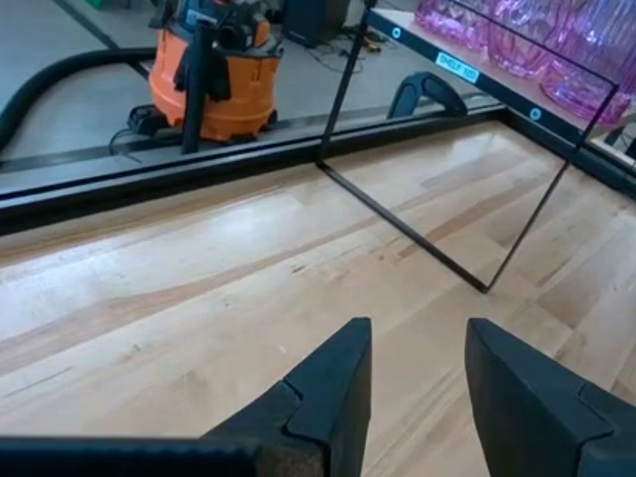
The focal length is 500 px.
The forward offset of the tall pink ribbed vase seen at x=618, y=34 from the gripper's fingertips along the gripper's axis is 10.3 inches.
For the fingertips to be even with the smaller pink bottle vase seen at x=547, y=0, the arm must advance 11.6 inches.
For the fingers to line up with the smaller pink bottle vase seen at x=547, y=0, the hand should shift 4.2 inches right.
The sideways correction needed to align the end effector with the tall pink ribbed vase seen at x=618, y=34 is 5.8 inches right.
From the hand camera's perspective, the tall pink ribbed vase seen at x=618, y=34 is offset from the gripper centerline by 3.2 inches up.
